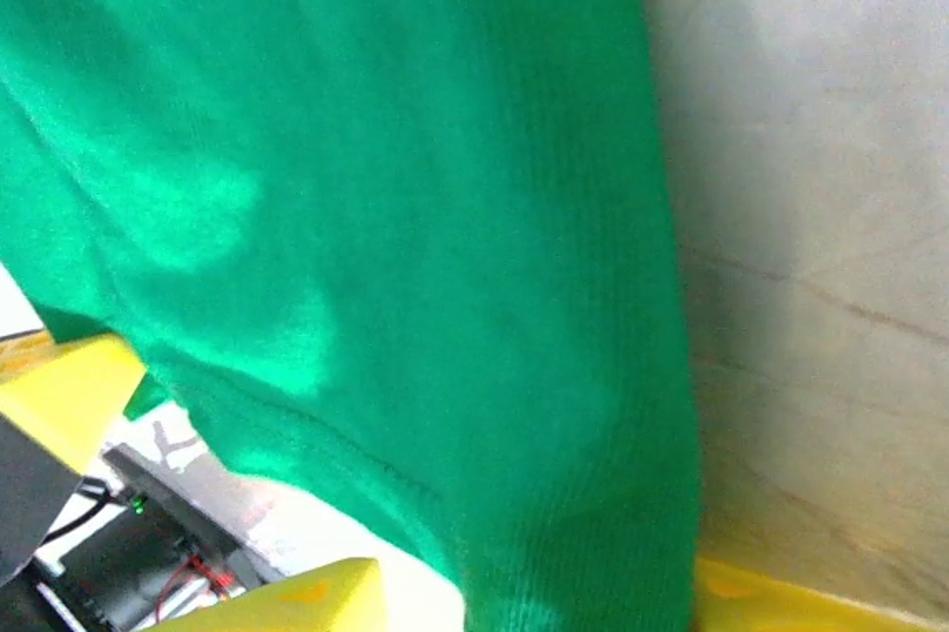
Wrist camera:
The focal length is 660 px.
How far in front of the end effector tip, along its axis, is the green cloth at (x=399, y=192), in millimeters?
6 mm
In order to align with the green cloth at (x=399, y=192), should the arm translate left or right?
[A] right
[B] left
B
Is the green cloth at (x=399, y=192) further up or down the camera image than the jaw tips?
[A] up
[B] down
A
